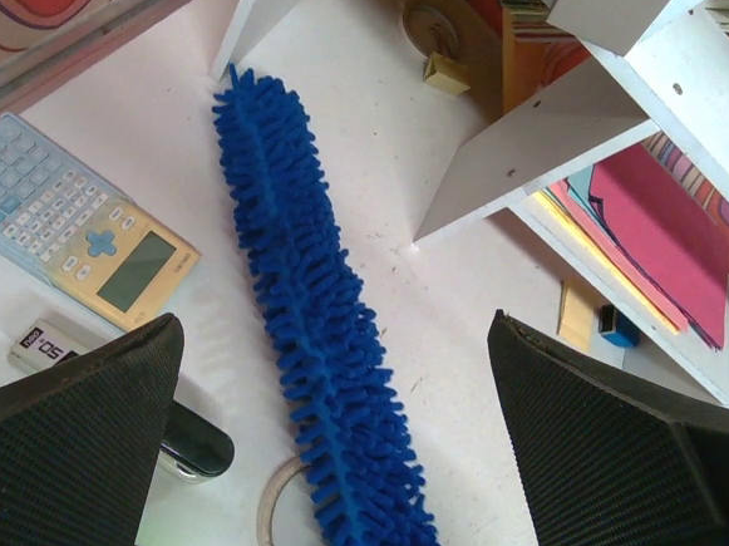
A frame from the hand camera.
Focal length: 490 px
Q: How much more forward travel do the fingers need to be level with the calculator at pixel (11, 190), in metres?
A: It's 0.162 metres.
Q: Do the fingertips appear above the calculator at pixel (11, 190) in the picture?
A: Nope.
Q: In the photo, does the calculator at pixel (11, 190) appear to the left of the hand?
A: yep
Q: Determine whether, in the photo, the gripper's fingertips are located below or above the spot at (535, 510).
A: In the photo, the gripper's fingertips are above the spot at (535, 510).
